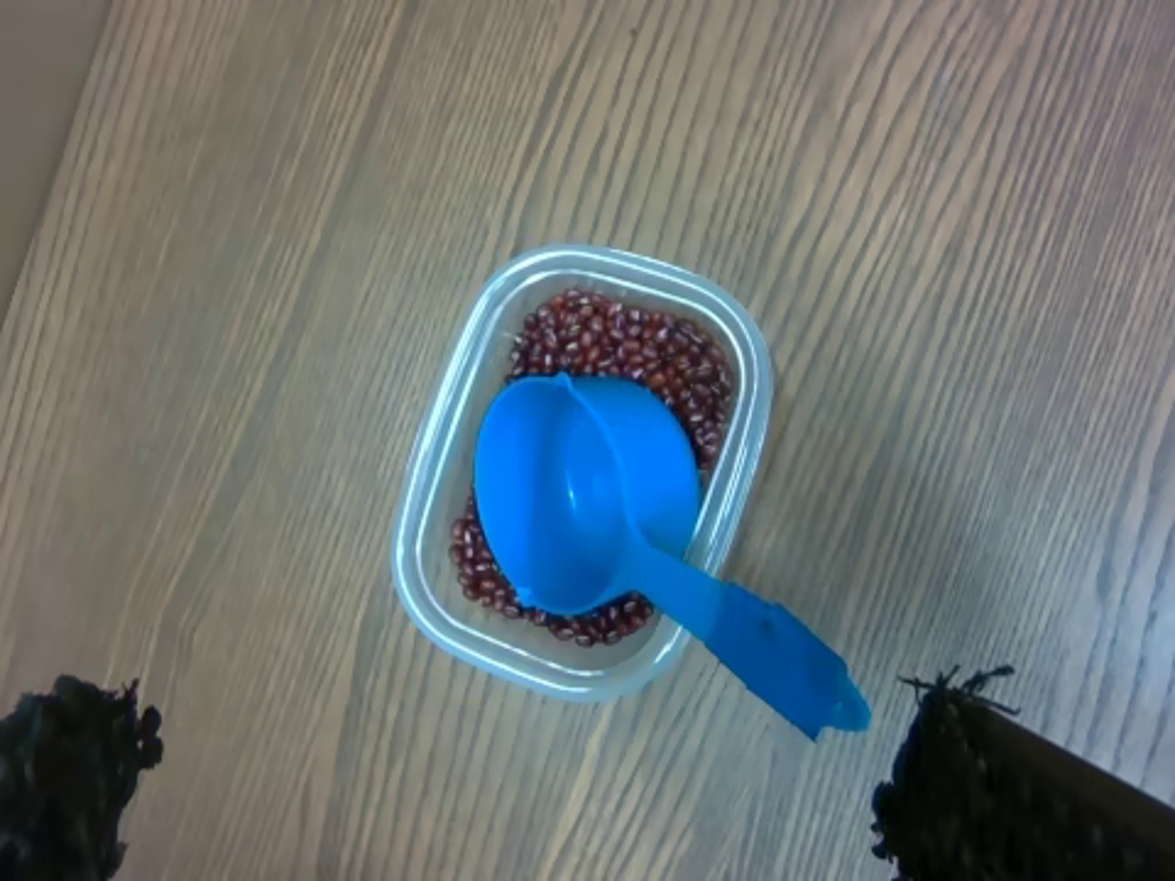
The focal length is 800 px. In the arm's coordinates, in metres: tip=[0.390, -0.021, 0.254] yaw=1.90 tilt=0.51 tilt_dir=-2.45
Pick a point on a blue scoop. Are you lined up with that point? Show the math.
Blue scoop: at (586, 466)
Spot straight below the gripper: (626, 570)
Error right in the picture ≈ -0.019 m
Error up in the picture ≈ 0.034 m
Picture right, in the arm's axes = (cos(yaw), sin(yaw)) = (cos(1.90), sin(1.90)) = (-0.323, 0.946)
Picture up, in the arm's axes = (-sin(yaw), cos(yaw)) = (-0.946, -0.323)
Move = error right × picture right + error up × picture up = -0.019 × (-0.323, 0.946) + 0.034 × (-0.946, -0.323) = (-0.026, -0.029) m
Goal = tip + move = (0.390, -0.021) + (-0.026, -0.029) = (0.364, -0.050) m
Distance to move = √((-0.026)² + (-0.029)²) = 0.039 m
Lined up (within 0.02 m)? 0.039 ≥ 0.02, so no
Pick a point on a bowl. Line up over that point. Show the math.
Bowl: at (569, 671)
Spot straight below the gripper: (626, 570)
Error right in the picture ≈ -0.024 m
Error up in the picture ≈ -0.043 m
Picture right, in the arm's axes = (cos(yaw), sin(yaw)) = (cos(1.90), sin(1.90)) = (-0.323, 0.946)
Picture up, in the arm's axes = (-sin(yaw), cos(yaw)) = (-0.946, -0.323)
Move = error right × picture right + error up × picture up = -0.024 × (-0.323, 0.946) + (-0.043) × (-0.946, -0.323) = (0.048, -0.009) m
Goal = tip + move = (0.390, -0.021) + (0.048, -0.009) = (0.438, -0.030) m
Distance to move = √(0.048² + (-0.009)²) = 0.049 m
Lined up already (within 0.02 m)? 0.049 ≥ 0.02, so no
